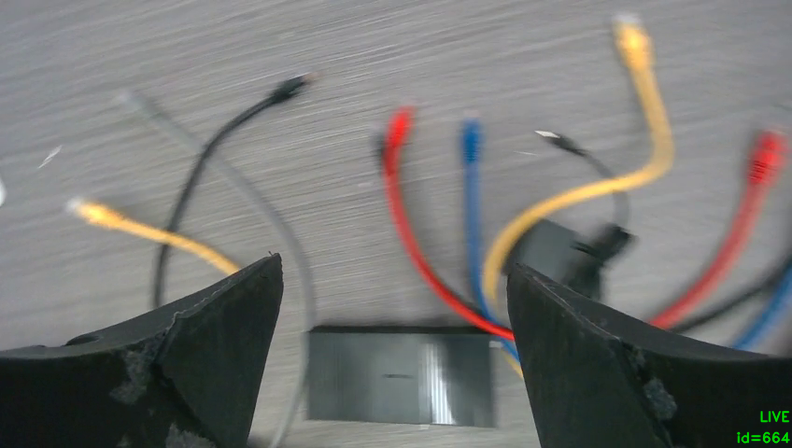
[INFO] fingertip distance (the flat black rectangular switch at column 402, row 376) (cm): 16.8
